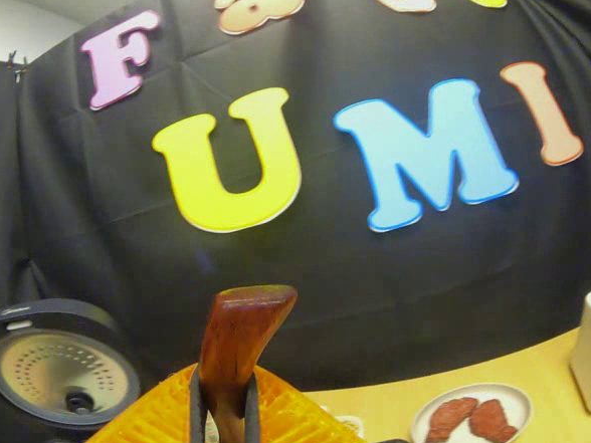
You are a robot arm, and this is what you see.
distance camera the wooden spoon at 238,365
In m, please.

approximately 0.104 meters

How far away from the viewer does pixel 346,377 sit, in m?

approximately 0.685 meters

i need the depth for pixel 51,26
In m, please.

approximately 1.576 meters

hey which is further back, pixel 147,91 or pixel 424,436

pixel 147,91

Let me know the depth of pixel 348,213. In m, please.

approximately 0.685 meters

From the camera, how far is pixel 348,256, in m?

approximately 0.685 meters

